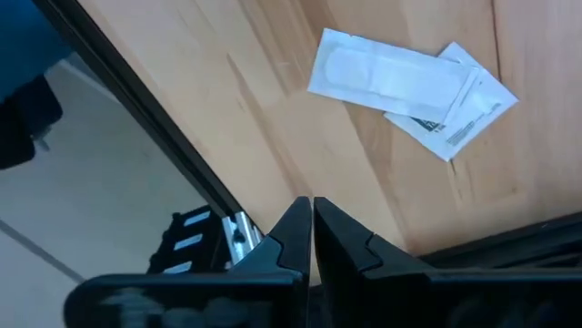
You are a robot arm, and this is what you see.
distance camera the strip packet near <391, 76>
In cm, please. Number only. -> 15.8
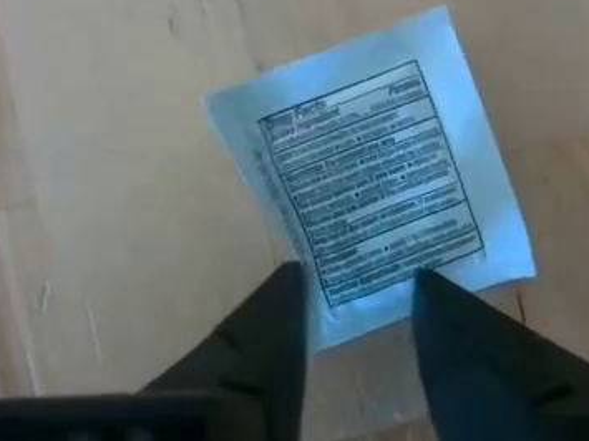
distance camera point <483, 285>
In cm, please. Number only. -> 8.6
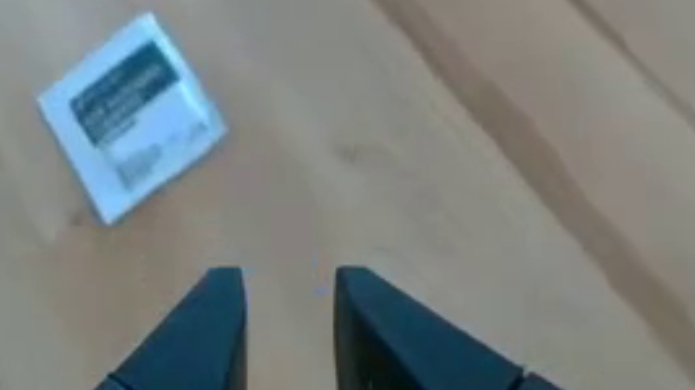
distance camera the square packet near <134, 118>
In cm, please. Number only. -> 27.0
